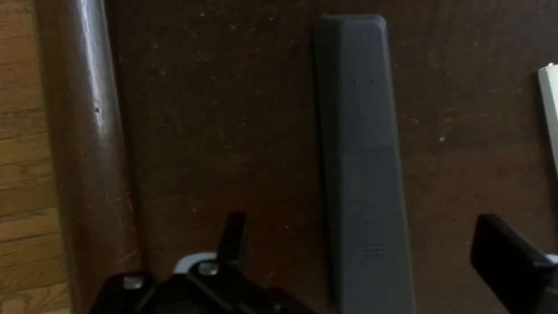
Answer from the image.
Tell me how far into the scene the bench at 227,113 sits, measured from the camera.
9.9 in.

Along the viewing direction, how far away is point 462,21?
10.6 in.

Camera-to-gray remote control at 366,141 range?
9.3 in.

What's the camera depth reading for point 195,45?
10.0 in.

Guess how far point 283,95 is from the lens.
10.1 in.

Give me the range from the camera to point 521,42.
10.7 in.

